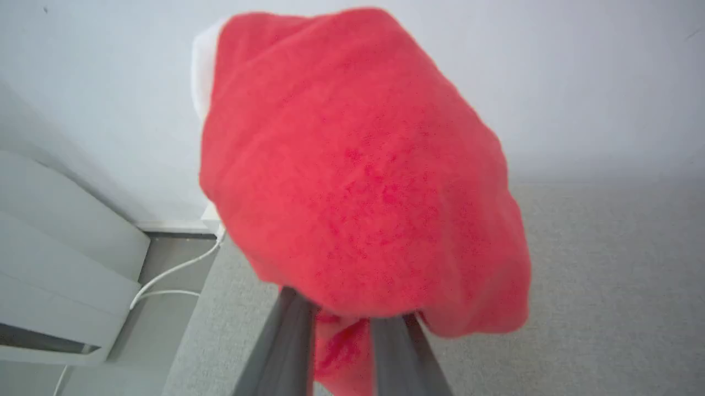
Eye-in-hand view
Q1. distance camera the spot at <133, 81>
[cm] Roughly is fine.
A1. It's roughly 39 cm from the lens.

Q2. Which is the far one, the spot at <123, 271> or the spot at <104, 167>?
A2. That would be the spot at <123, 271>.

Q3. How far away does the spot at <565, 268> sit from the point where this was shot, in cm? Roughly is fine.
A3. Depth: 26 cm.

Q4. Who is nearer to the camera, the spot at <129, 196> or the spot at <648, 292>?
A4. The spot at <648, 292> is nearer the lens.

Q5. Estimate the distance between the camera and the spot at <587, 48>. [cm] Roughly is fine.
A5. Estimated at 29 cm.

